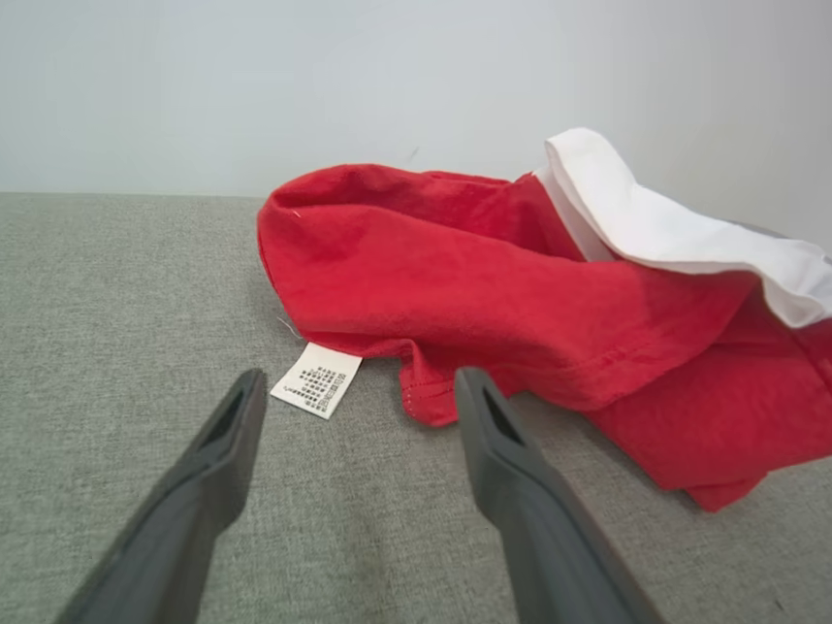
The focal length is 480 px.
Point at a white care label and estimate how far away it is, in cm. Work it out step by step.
Position in the image: (314, 384)
Edges: (294, 365), (345, 391)
Apparent size = sqrt((345 - 294)^2 + (391 - 365)^2) = 57 px
Physical size ≈ 2.3 cm
Distance from the camera = focal length * physical size / apparent size = 480 * 2.3 / 57 = 19.4 cm
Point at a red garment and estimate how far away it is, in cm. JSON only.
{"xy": [431, 273], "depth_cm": 18.6}
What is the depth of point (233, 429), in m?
0.087
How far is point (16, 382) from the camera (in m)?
0.169
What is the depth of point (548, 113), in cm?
55.2
